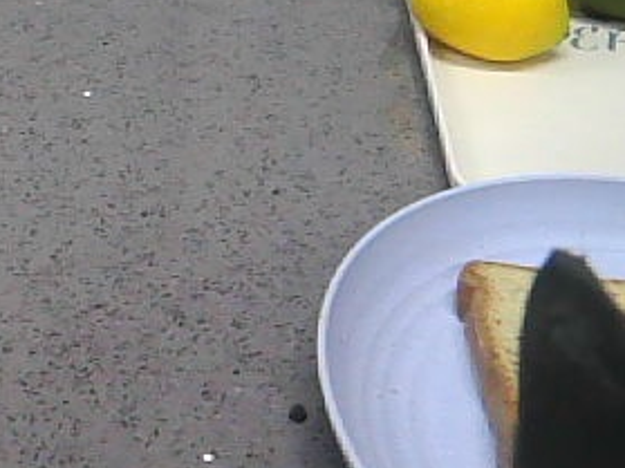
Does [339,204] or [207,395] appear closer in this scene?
[207,395]

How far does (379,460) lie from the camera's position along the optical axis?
319 mm

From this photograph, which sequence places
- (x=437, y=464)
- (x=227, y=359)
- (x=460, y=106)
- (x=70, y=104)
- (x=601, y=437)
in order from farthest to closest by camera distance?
(x=460, y=106) → (x=70, y=104) → (x=227, y=359) → (x=437, y=464) → (x=601, y=437)

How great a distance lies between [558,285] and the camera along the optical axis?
10.4 centimetres

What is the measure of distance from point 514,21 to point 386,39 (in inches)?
2.88

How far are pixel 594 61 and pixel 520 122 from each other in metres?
0.083

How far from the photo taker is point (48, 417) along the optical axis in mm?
332

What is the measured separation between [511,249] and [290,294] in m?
0.081

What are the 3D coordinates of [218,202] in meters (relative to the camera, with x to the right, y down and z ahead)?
(-0.037, -0.012, 0.435)

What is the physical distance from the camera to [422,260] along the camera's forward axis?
0.390 meters

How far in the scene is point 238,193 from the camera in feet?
1.453

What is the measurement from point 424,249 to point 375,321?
3.8 cm

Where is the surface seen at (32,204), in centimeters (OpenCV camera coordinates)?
(-10.8, -1.1, 41.9)

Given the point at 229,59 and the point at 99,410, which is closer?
the point at 99,410

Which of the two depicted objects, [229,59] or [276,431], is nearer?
[276,431]

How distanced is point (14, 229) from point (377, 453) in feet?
0.543

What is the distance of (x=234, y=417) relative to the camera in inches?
13.49

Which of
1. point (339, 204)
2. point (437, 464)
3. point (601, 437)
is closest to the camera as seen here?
point (601, 437)

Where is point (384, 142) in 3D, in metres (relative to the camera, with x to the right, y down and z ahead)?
(0.031, -0.040, 0.488)

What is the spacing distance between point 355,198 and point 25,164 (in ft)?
0.444

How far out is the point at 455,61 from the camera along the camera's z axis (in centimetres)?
55.5

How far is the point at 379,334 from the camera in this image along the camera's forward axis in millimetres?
365

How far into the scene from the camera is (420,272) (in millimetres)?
389
